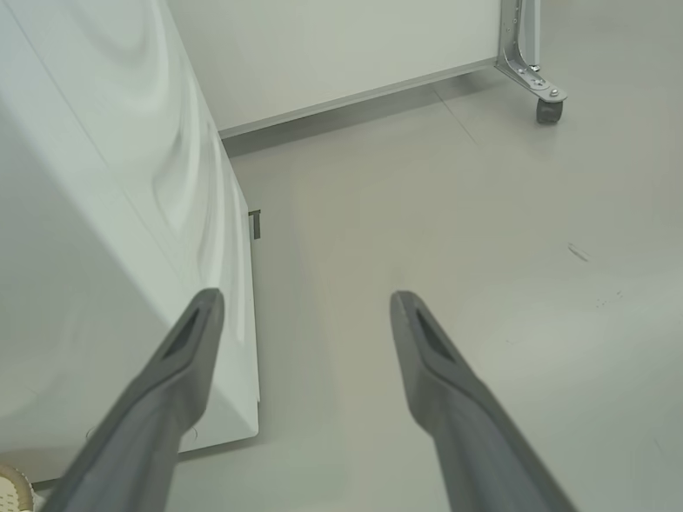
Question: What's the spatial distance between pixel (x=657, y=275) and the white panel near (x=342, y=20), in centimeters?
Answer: It's about 58.1 cm.

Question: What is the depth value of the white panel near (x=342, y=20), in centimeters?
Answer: Around 71.6 cm.

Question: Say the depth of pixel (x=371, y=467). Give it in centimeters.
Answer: 43.1 cm from the camera.

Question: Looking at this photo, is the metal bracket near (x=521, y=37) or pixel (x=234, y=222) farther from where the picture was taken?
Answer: The metal bracket near (x=521, y=37).

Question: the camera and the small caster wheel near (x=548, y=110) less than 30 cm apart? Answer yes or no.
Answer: No

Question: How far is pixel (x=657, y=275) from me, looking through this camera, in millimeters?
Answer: It's about 554 mm away.

